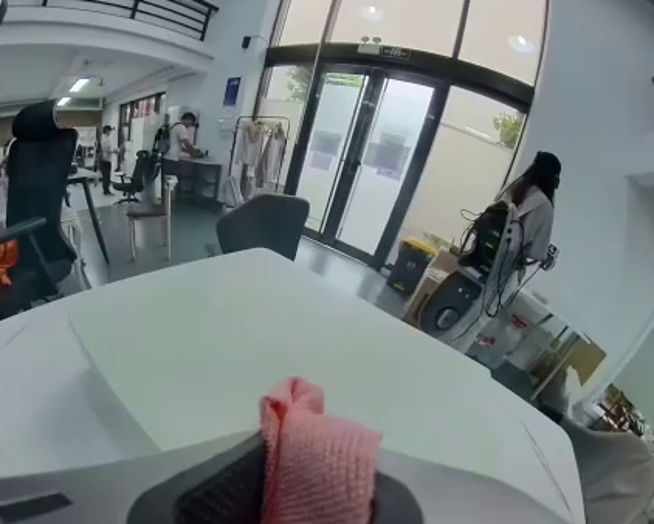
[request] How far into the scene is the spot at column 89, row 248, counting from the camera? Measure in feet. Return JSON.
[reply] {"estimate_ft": 5.3}
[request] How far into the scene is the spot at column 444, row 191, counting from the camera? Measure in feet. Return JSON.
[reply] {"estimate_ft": 8.9}
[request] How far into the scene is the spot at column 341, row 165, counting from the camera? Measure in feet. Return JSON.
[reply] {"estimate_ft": 10.4}
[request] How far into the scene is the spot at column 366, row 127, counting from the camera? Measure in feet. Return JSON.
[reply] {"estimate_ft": 9.6}
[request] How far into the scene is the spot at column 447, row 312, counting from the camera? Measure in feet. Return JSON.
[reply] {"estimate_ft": 4.7}
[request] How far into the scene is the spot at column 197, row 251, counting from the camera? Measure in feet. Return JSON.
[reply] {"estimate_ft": 7.0}
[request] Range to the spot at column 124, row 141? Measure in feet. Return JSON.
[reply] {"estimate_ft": 15.0}
